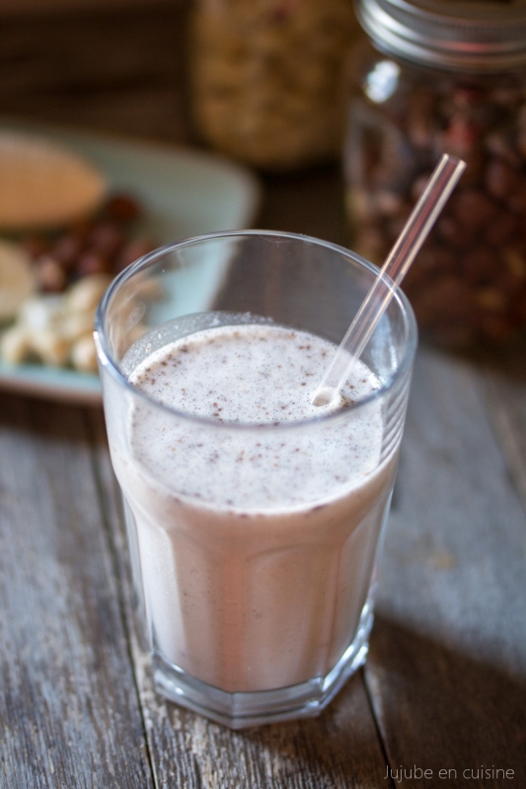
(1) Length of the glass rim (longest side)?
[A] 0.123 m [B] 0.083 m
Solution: [B]
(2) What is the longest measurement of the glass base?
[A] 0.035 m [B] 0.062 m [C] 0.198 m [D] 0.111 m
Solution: [B]
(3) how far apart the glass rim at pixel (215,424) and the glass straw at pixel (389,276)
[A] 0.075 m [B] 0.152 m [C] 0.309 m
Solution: [A]
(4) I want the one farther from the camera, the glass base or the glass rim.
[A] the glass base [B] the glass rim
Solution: [A]
